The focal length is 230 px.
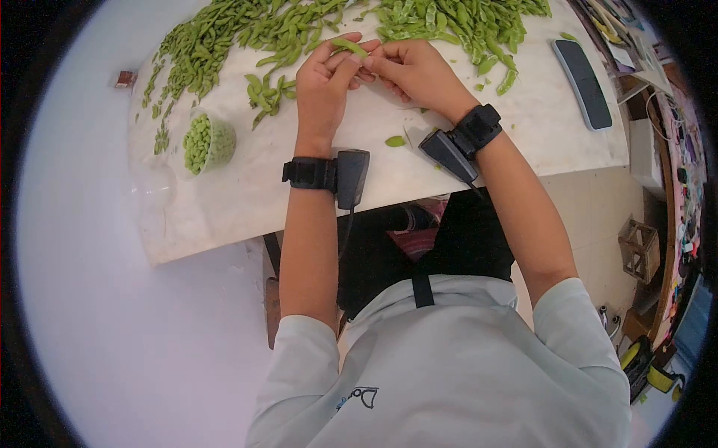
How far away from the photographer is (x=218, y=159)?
0.925 feet

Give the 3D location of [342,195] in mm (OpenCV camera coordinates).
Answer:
(-30, -46, 266)

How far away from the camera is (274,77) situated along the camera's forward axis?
0.875 ft

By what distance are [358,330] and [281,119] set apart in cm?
39.0

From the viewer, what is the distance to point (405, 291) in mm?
413

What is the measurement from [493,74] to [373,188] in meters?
0.232

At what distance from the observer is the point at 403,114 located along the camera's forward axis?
0.844 ft

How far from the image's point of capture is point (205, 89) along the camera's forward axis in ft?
0.924

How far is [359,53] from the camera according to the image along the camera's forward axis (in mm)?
193

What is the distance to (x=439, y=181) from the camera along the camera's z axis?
0.883ft

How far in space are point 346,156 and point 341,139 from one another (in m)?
0.044

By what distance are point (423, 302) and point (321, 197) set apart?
0.244 metres

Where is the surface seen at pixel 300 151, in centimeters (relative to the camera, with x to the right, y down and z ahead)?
(-7.8, -9.5, 24.2)

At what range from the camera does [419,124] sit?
25.8 cm

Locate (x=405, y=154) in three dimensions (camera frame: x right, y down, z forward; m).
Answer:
(0.045, -0.099, 0.269)

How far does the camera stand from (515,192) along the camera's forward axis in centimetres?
20.7
